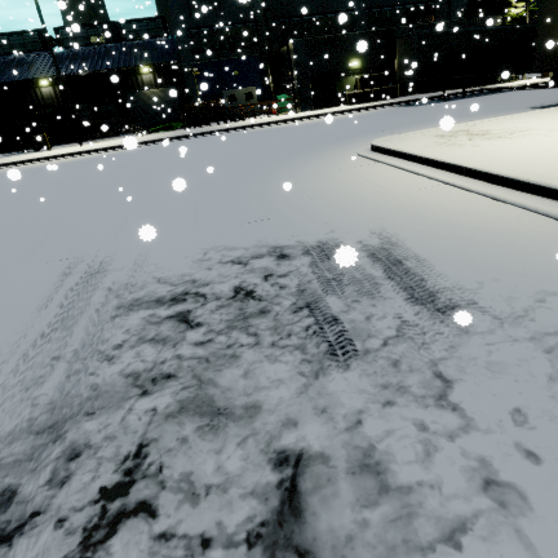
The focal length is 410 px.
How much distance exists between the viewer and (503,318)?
3.40m

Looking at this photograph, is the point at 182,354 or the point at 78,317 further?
the point at 78,317

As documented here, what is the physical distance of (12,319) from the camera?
4.95 m

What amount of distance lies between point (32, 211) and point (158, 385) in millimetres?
9567

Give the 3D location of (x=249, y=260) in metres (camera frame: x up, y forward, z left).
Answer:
(0.27, 5.44, 0.37)

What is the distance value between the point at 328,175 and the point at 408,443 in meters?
7.96

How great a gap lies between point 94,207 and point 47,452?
27.3ft

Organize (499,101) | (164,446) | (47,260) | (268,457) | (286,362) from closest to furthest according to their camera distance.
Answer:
(268,457) → (164,446) → (286,362) → (47,260) → (499,101)

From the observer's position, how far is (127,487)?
8.41ft

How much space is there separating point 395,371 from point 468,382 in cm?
49

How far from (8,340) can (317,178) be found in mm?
6842

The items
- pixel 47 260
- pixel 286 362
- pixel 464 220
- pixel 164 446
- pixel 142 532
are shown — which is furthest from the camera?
pixel 47 260

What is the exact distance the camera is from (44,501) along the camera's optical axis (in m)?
2.57

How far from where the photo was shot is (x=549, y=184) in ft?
18.1

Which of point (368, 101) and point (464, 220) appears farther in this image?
point (368, 101)

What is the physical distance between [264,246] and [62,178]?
44.1 ft

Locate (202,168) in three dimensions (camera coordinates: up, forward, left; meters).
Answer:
(3.67, 13.44, 2.49)

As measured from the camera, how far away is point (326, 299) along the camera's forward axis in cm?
418

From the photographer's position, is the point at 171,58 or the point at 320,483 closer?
the point at 320,483

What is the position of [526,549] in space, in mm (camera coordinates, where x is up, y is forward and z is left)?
(-1175, 1867, -1089)

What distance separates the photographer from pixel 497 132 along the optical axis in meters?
10.1

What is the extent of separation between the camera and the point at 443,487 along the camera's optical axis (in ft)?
7.20

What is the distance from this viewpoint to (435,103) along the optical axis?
2387cm
